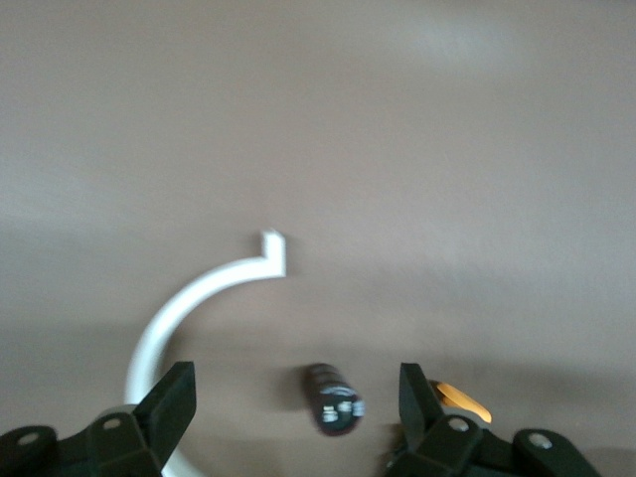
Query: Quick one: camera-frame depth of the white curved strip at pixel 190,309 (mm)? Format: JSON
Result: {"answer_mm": 227}
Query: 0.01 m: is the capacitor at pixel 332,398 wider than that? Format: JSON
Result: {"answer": true}
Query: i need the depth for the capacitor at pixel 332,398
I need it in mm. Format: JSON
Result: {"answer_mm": 208}
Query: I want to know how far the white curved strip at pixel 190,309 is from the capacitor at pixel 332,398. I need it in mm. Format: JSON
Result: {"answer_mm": 97}
